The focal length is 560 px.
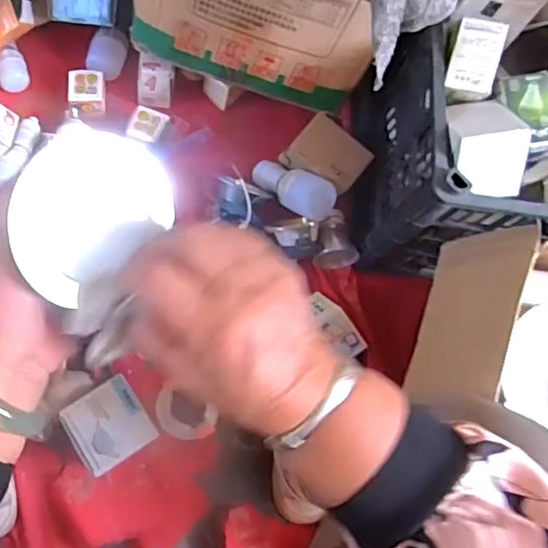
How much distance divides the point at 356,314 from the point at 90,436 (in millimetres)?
419

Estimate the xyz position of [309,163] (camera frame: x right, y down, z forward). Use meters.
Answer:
(0.043, -0.161, 0.851)

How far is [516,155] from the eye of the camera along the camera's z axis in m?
0.67

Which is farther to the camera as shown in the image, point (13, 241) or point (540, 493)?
point (540, 493)

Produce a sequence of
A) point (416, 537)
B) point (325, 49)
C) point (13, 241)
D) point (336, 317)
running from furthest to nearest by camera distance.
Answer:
point (336, 317), point (325, 49), point (416, 537), point (13, 241)

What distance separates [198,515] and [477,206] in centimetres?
53.3

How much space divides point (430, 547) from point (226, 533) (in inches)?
20.79

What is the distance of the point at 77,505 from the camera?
74.3 cm

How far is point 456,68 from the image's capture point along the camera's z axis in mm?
707

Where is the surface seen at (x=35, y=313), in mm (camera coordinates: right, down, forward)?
(-127, 21, 279)

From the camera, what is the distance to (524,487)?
0.31 metres

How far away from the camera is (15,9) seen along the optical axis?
2.581 feet

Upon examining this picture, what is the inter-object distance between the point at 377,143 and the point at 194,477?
56.8cm

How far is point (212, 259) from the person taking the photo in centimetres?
26.3

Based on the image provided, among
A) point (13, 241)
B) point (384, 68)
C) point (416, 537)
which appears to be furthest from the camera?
point (384, 68)

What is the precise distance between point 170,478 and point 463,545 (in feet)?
1.85

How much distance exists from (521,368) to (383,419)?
18.64 inches

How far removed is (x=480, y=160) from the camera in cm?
66.2

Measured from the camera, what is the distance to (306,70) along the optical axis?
0.78 metres

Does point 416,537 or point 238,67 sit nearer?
point 416,537

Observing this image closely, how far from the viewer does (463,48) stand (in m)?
0.70

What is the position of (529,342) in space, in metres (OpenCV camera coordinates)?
(0.287, 0.081, 0.723)

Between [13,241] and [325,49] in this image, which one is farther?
[325,49]
